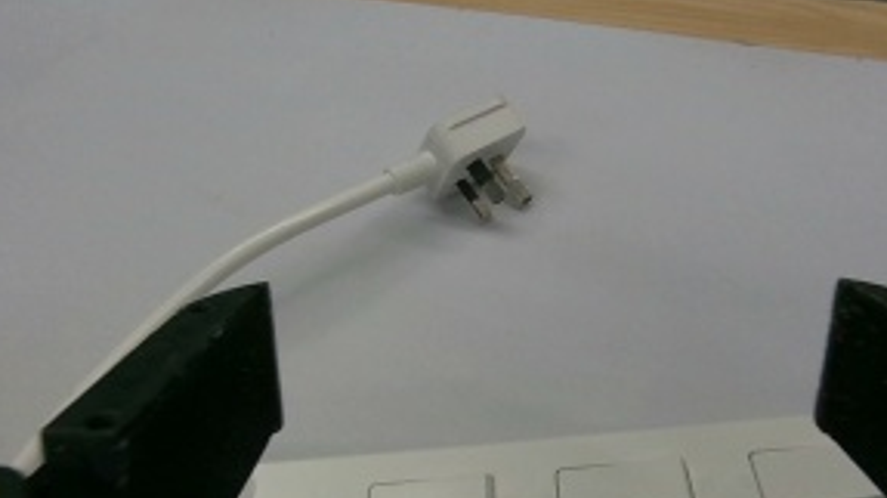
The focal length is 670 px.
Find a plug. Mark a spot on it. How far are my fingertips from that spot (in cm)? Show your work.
Where the fingertips would meet: pixel (543, 307), depth ≈ 11.2 cm
Plug: pixel (471, 140), depth ≈ 23.1 cm
Ahead = object depth − fingertip depth = 23.1 − 11.2 = 11.9 cm
Right of the fingertips ≈ -1.5 cm
Down from the fingertips ≈ -5.0 cm
Straight-line distance = √(ahead² + right² + down²) = √(11.9² + (-1.5)² + (-5.0)²) = 13.0 cm
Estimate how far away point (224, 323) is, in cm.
8.2
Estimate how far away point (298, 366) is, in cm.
21.5
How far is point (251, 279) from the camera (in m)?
0.244
